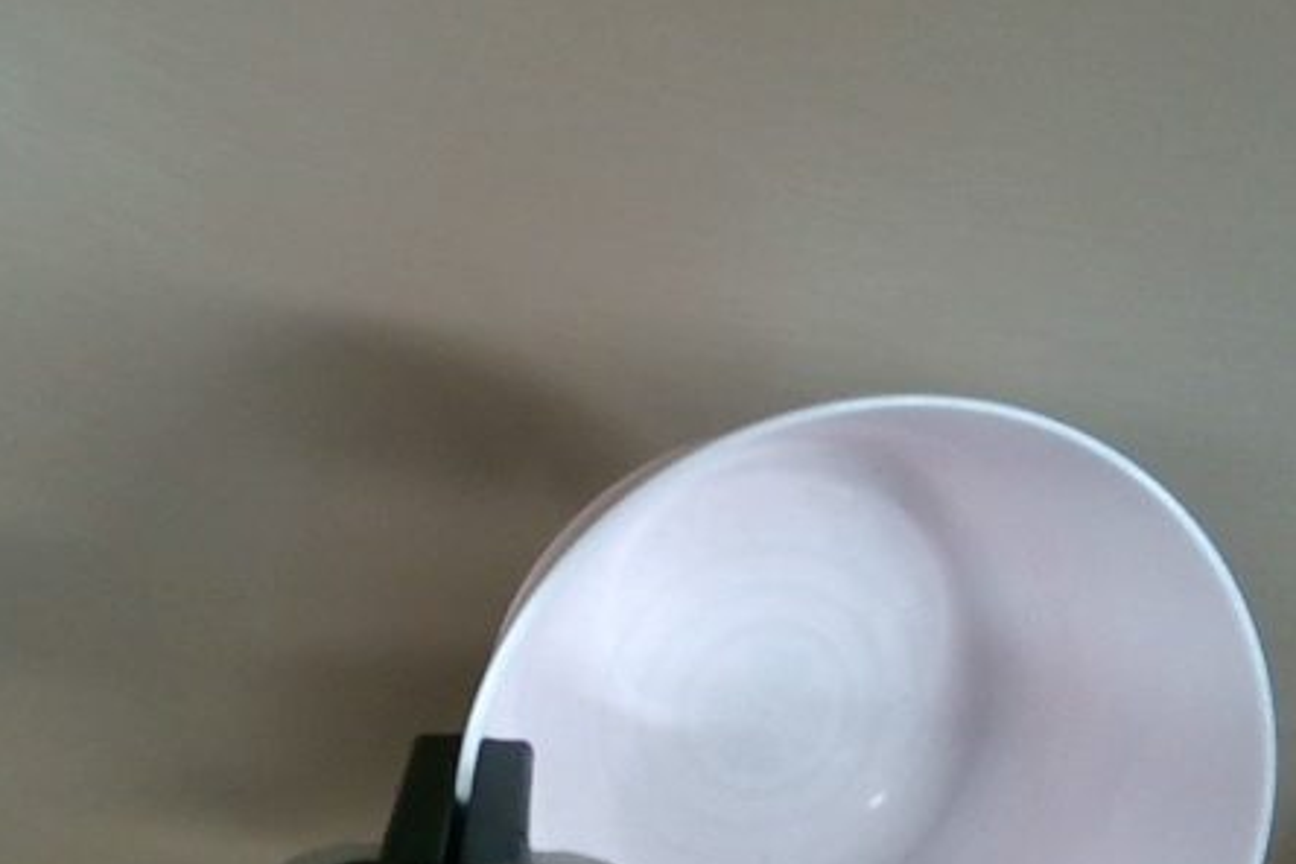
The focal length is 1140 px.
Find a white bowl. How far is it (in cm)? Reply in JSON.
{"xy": [897, 672], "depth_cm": 19.5}
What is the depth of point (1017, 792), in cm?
18.4
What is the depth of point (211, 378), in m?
0.242
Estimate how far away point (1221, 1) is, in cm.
27.3
